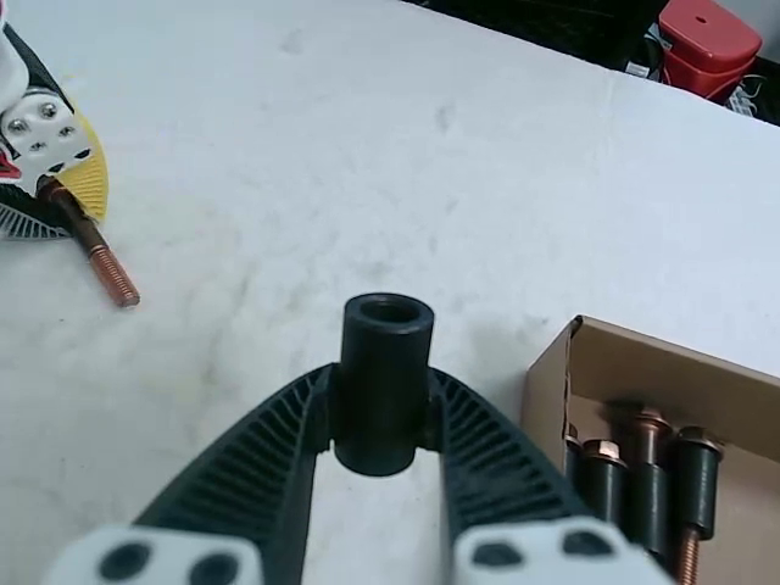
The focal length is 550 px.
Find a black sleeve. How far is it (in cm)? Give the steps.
Location: (384, 382)
Edge pixels: (371, 475), (394, 294)
Apparent size = √((394 − 371)² + (475 − 294)²) = 182 px
Physical size ≈ 4.3 cm
Depth = focal length × physical size / apparent size = 550 × 4.3 / 182 = 13.0 cm
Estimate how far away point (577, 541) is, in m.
0.08
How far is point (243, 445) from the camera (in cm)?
10.0
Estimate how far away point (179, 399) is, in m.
0.22
